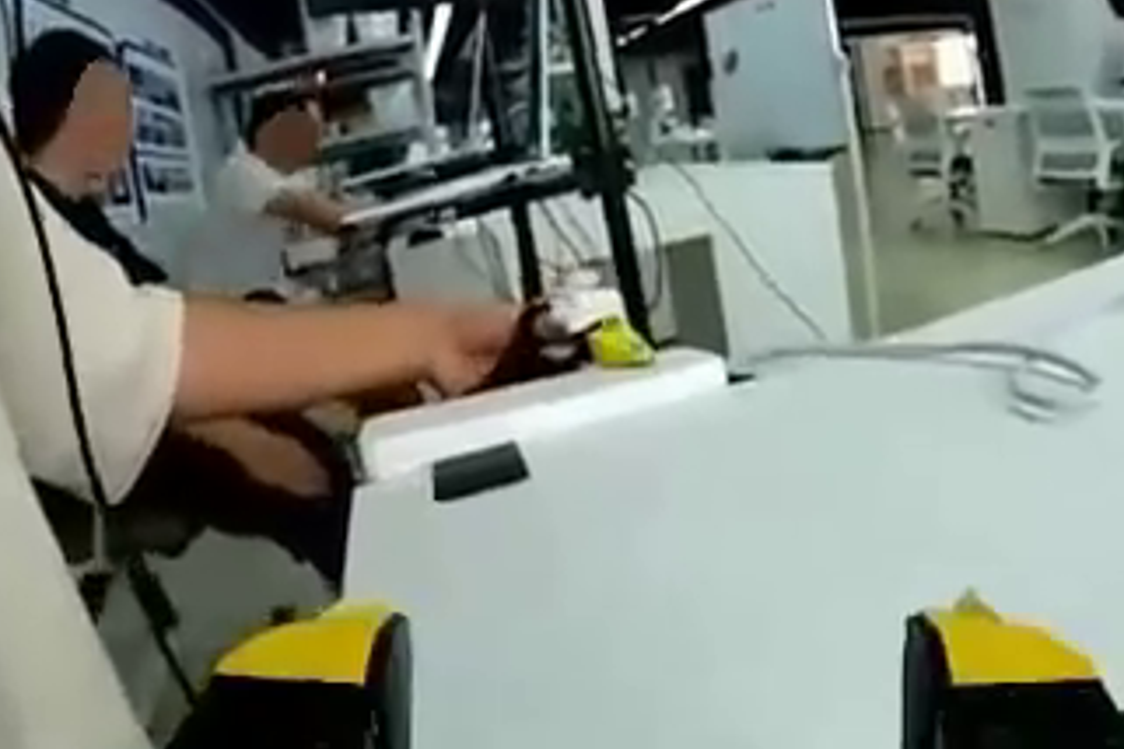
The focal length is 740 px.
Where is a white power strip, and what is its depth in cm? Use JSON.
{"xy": [404, 442], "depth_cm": 39.9}
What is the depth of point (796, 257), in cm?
200.9
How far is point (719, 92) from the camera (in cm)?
306.3
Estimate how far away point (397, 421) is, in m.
0.429
